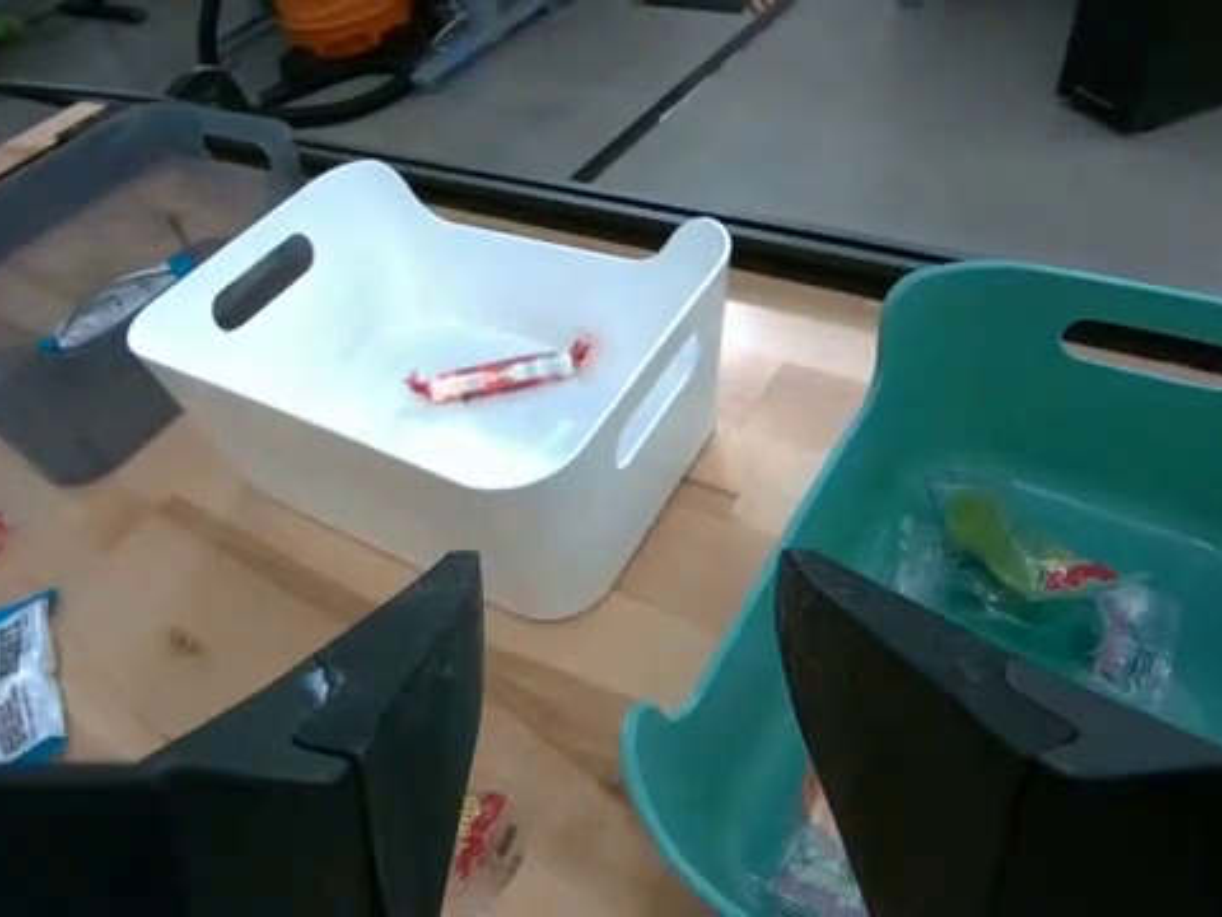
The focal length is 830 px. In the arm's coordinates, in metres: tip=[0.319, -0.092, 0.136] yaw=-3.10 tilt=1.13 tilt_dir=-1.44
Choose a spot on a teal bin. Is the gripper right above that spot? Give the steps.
Teal bin: pixel (1207, 480)
Going straight down, the gripper lands at: (714, 849)
Gap right in the image ≈ 0.157 m
Gap up in the image ≈ 0.103 m
Image right, in the arm's axes = (cos(yaw), sin(yaw)) = (cos(-3.10), sin(-3.10)) = (-0.999, -0.042)
Image up, in the arm's axes = (-sin(yaw), cos(yaw)) = (0.042, -0.999)
Move = gap right · image right + gap up · image up = 0.157 · (-0.999, -0.042) + 0.103 · (0.042, -0.999) = (-0.153, -0.109) m
New position = tip + move = (0.319, -0.092) + (-0.153, -0.109) = (0.166, -0.201) m
Length of the move = √((-0.153)² + (-0.109)²) = 0.188 m
Lined up (within 0.02 m)? 0.188 ≥ 0.02, so no
